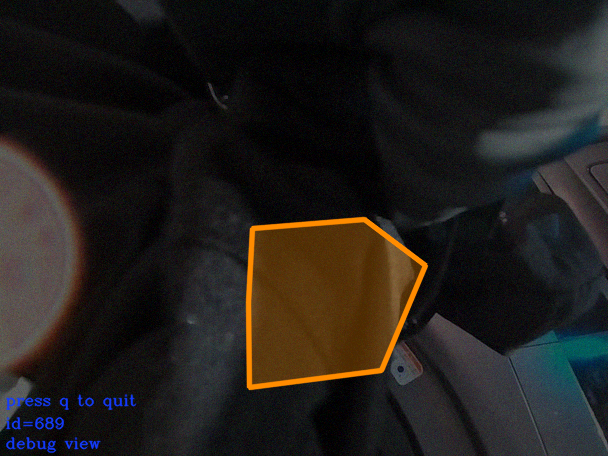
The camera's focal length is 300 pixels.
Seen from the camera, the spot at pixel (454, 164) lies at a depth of 0.075 m.
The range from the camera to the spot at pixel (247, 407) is 0.087 m.
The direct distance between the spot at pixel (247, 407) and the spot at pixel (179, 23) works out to 0.105 m.
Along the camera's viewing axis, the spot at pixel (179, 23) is 0.074 m out.
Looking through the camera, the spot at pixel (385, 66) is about 0.066 m away.
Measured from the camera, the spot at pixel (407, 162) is 0.079 m away.
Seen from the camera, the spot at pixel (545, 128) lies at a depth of 0.064 m.
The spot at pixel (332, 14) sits 0.063 m from the camera.
